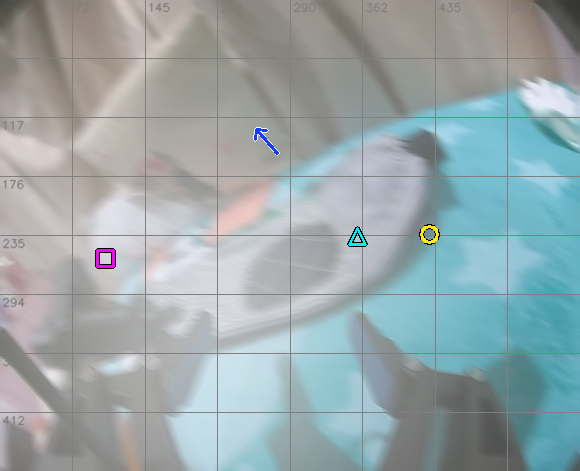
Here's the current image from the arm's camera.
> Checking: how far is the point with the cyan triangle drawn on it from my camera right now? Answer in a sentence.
It's roughly 16cm from the lens.
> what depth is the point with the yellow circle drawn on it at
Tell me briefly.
Somewhere near 15cm.
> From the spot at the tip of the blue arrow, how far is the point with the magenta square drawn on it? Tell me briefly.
Looks like 52cm.
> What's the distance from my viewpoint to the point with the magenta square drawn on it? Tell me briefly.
Roughly 48cm from the viewpoint.
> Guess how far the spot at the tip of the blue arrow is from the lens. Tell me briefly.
28cm, roughly.
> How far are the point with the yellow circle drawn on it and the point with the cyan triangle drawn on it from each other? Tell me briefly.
Roughly 5cm in a straight line.
